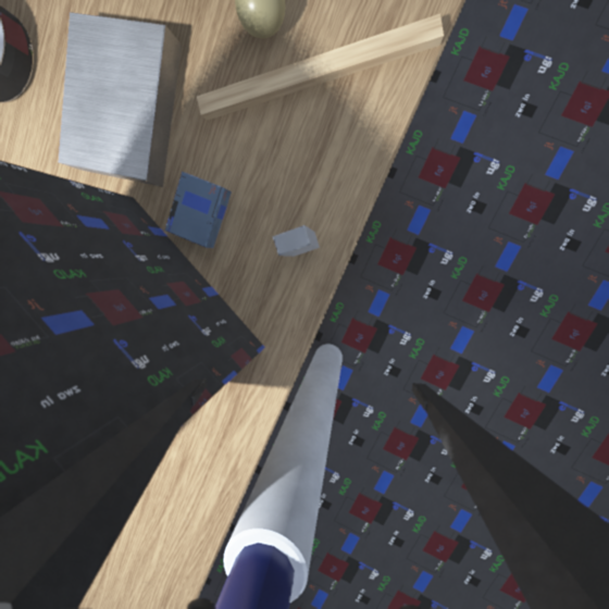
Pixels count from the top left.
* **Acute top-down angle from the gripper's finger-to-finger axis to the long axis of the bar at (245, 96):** 13°
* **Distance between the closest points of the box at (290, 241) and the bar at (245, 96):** 12.1 centimeters
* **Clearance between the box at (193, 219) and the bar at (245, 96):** 5.2 centimeters
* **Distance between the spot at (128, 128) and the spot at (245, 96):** 10.7 centimeters
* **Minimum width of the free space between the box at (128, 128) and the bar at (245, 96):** 2.8 centimeters
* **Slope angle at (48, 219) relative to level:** 90°
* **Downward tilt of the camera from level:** 78°
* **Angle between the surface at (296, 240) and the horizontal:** 1°
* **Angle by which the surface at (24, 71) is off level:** 89°
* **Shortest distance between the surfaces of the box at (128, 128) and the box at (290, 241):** 13.5 centimeters
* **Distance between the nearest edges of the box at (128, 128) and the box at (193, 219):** 2.4 centimeters
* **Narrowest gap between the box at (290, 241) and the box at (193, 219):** 6.7 centimeters
